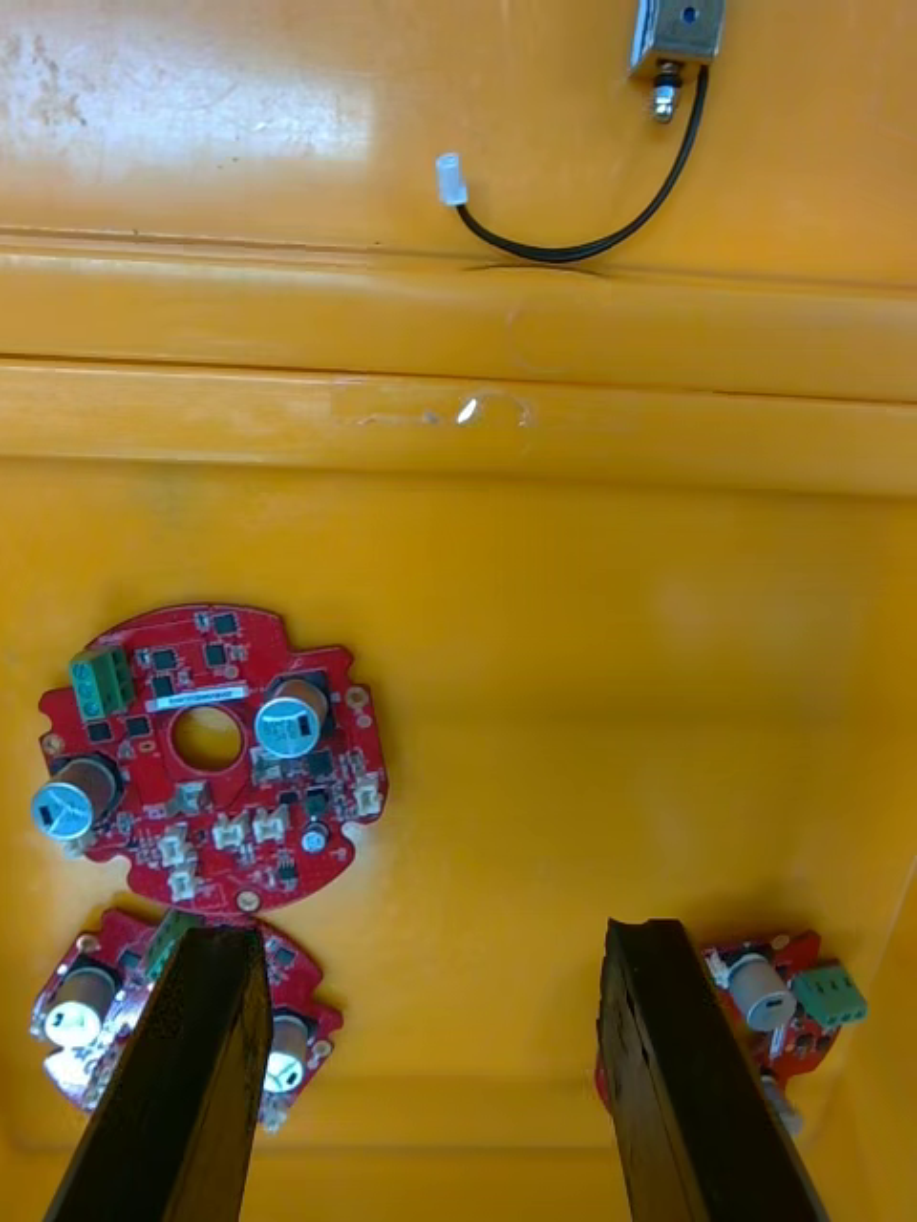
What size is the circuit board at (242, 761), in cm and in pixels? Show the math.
Real size ≈ 9.4 cm
Edge pixels: (41, 746), (384, 772)
Size in the image = √((384 − 41)² + (772 − 746)²) = 344 px
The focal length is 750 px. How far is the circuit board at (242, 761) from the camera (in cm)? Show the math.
Depth = focal length × real size / size in the image = 750 × 9.4 / 344 = 20.5 cm
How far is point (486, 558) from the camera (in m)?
0.192
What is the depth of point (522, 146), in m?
0.159
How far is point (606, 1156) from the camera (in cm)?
27.9
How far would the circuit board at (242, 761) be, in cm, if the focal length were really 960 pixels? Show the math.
Depth = focal length × real size / size in the image = 960 × 9.4 / 344 = 26.2 cm
